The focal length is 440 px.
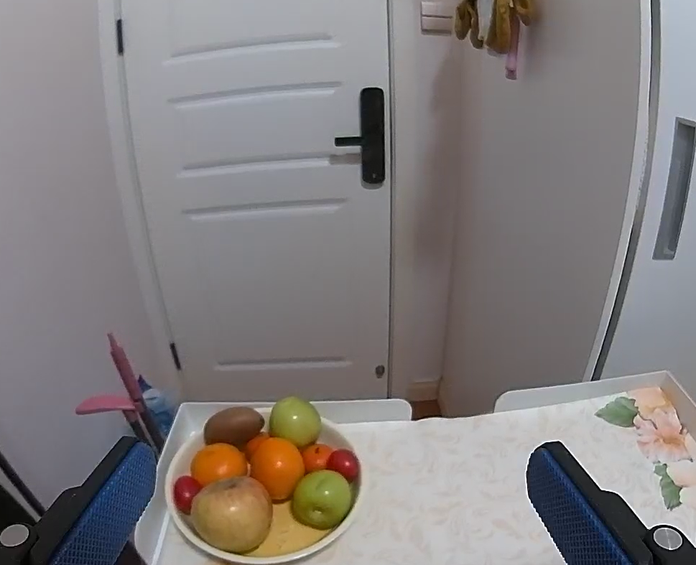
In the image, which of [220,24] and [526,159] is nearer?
[526,159]

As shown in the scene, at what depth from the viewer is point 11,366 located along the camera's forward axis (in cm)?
66.9

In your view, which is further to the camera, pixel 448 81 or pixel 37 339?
pixel 448 81

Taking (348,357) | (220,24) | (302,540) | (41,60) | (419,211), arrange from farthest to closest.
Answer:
(348,357) > (419,211) > (220,24) > (41,60) > (302,540)

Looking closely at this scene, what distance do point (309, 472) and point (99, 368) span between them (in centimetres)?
88.6

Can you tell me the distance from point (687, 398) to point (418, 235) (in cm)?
94.7

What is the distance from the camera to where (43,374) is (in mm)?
776

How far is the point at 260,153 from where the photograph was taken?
118.5cm

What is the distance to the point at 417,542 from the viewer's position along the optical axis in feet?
1.14

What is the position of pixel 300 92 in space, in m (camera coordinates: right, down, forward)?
(-0.126, -0.514, 1.115)

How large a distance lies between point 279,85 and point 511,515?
111.3cm

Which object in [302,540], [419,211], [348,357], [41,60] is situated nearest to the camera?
[302,540]

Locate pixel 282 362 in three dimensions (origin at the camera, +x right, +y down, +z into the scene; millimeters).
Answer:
(-226, 276, 1501)

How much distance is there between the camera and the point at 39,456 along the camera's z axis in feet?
2.33

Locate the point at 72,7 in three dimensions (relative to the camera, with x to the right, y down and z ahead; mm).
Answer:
(-690, -719, 800)

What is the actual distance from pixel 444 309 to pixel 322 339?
0.42 meters

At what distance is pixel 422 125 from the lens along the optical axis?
1166 millimetres

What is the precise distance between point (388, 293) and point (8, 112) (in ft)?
3.84

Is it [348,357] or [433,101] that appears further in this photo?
[348,357]

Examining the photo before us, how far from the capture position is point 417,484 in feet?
1.35

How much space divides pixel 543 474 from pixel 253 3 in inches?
48.81

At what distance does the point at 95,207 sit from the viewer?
1.04 m

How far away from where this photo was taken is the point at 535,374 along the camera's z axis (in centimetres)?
76.0
